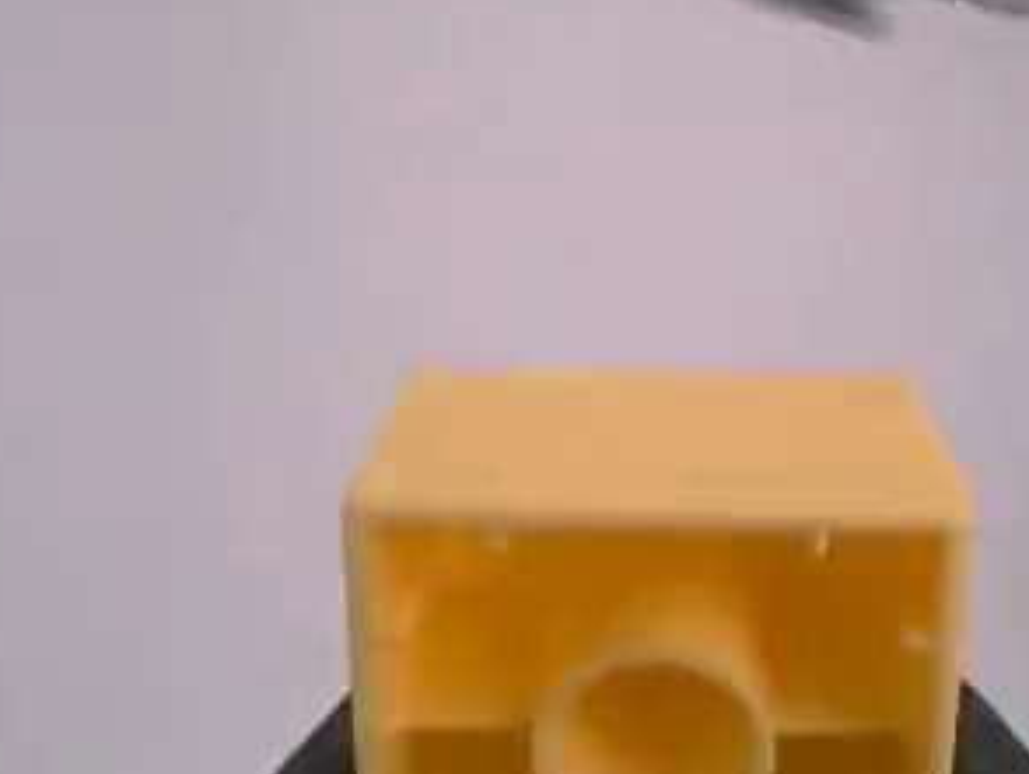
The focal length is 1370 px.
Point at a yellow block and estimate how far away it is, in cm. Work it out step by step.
Pixel: (656, 453)
Edge pixels: (351, 724), (953, 724)
Apparent span = 953 - 351 = 602 px
Actual span ~ 3.3 cm
Depth = focal length * actual span / apparent span = 1370 * 3.3 / 602 = 7.5 cm
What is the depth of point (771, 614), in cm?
7.4
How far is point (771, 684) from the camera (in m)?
0.075
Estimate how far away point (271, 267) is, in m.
0.372
